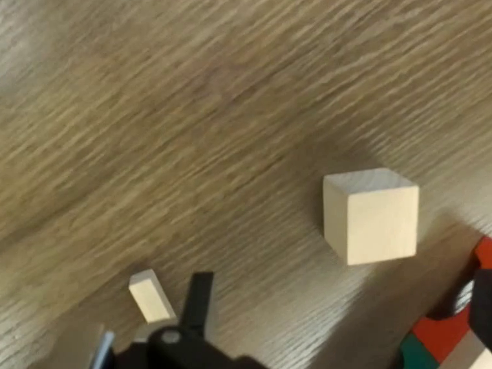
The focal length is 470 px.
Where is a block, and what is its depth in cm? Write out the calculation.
Pixel: (369, 196)
Edges: (324, 217), (417, 214)
Size in pixels = √((417 - 324)² + (217 - 214)²) = 93 px
Actual size ≈ 3.8 cm
Depth = focal length · actual size / size in pixels = 470 · 3.8 / 93 = 19.2 cm
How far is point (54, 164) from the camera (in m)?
0.18
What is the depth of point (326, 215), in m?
0.20
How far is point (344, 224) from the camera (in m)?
0.18
